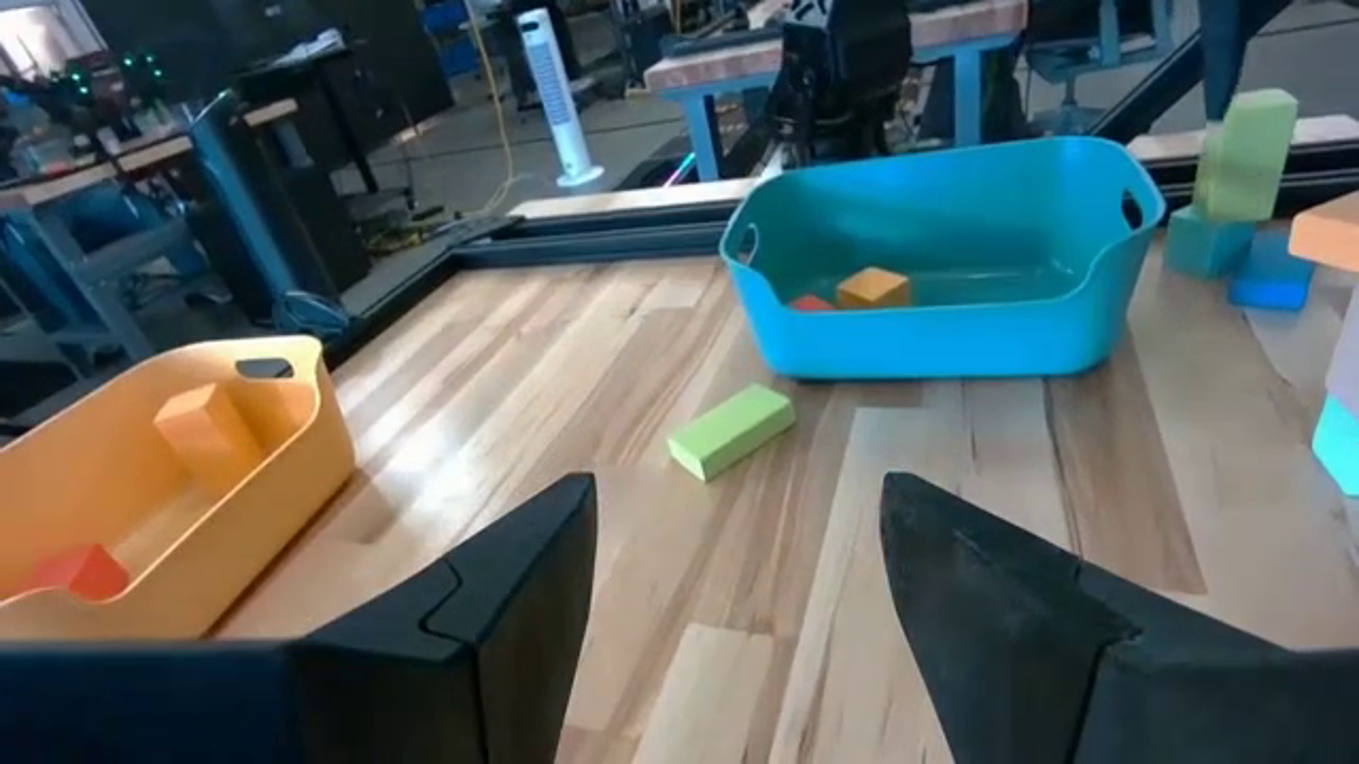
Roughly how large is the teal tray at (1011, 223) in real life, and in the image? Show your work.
Physical size ≈ 18.6 cm
Edges: (729, 265), (1145, 254)
Size in the image = √((1145 − 729)² + (265 − 254)²) = 416 px
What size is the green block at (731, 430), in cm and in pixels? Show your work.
Physical size ≈ 6.3 cm
Edges: (680, 464), (783, 397)
Size in the image = √((783 − 680)² + (464 − 397)²) = 123 px
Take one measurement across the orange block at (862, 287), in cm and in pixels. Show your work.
Physical size ≈ 4.1 cm
Edges: (837, 287), (909, 287)
Size in the image = 909 − 837 = 72 px
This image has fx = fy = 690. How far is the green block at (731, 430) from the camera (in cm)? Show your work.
Distance = focal length × physical size / size in the image = 690 × 6.3 / 123 = 35.3 cm
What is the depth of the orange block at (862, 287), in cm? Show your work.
Distance = focal length × physical size / size in the image = 690 × 4.1 / 72 = 39.3 cm
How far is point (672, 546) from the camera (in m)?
0.30
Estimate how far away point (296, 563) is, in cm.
35.4
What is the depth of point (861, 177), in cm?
43.6
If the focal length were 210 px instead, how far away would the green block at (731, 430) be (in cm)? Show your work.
Distance = focal length × physical size / size in the image = 210 × 6.3 / 123 = 10.8 cm
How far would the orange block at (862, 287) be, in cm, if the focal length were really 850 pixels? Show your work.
Distance = focal length × physical size / size in the image = 850 × 4.1 / 72 = 48.4 cm
